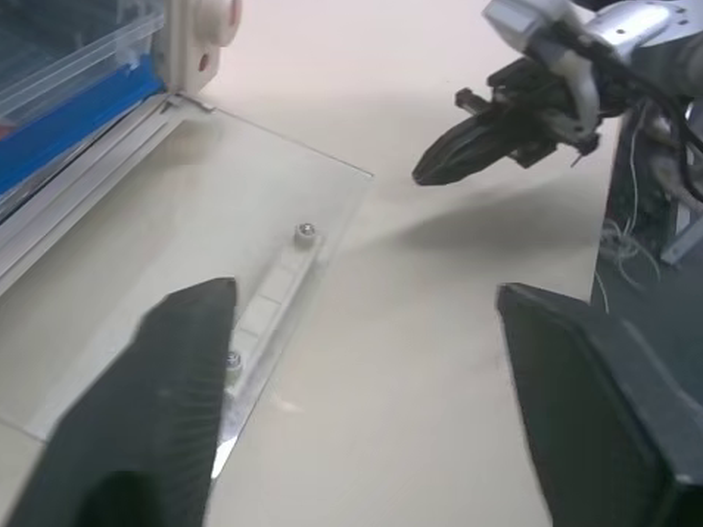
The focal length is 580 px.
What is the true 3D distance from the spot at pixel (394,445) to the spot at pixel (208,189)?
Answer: 19.6 cm
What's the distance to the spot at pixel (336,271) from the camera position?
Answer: 35.2 cm
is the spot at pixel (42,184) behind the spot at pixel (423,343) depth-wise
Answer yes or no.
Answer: no
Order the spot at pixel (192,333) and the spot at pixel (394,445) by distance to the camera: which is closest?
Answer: the spot at pixel (192,333)
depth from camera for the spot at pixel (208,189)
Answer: 37.1 cm
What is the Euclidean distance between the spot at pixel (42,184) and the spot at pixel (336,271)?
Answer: 16.7 cm
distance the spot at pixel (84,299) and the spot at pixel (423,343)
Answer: 18.6 cm
